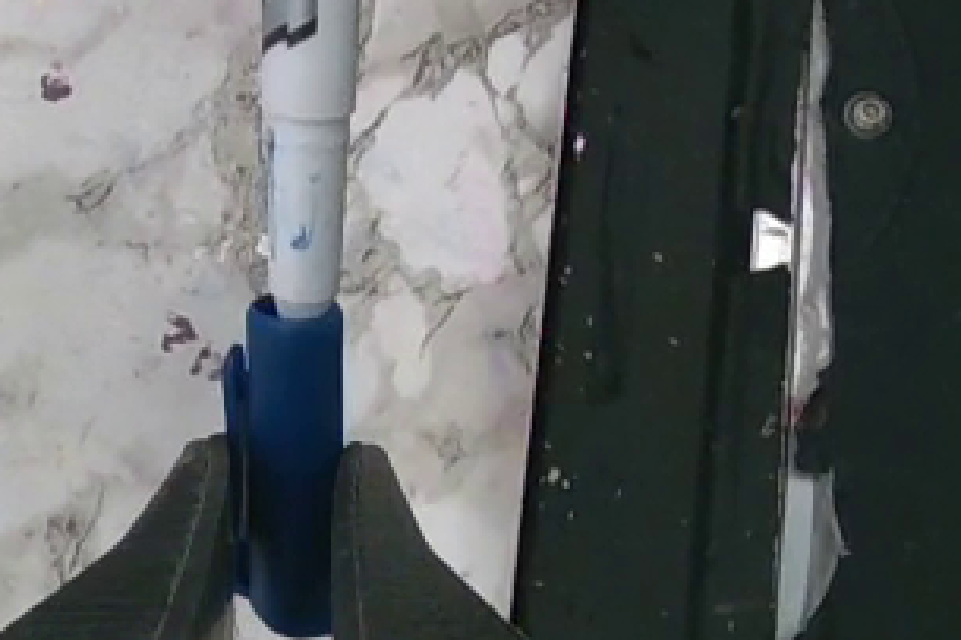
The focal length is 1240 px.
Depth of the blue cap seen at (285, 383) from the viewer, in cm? The camera is 14 cm from the blue cap seen at (285, 383).
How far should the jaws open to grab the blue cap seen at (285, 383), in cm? About 1 cm, judging by the image.
